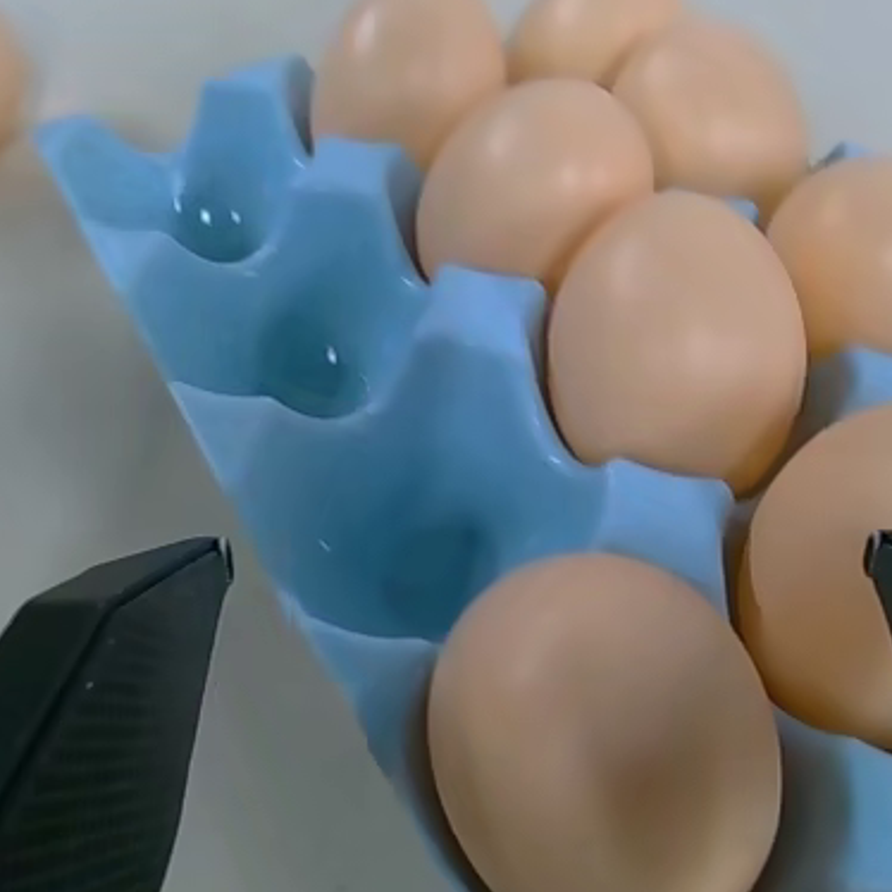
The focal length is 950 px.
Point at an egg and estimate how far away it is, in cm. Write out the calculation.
Location: (602, 754)
Edge pixels: (459, 840), (756, 671)
Size in pixels = √((756 − 459)² + (840 − 671)²) = 342 px
True size ≈ 3.9 cm
Depth = focal length × true size ÷ size in pixels = 950 × 3.9 ÷ 342 = 10.8 cm
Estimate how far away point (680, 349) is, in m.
0.143
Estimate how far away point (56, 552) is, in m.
0.161
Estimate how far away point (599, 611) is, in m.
0.111
